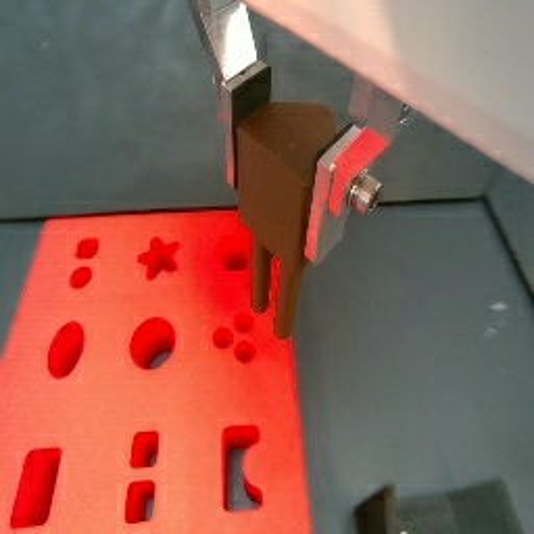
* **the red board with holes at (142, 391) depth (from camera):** 9.8 in
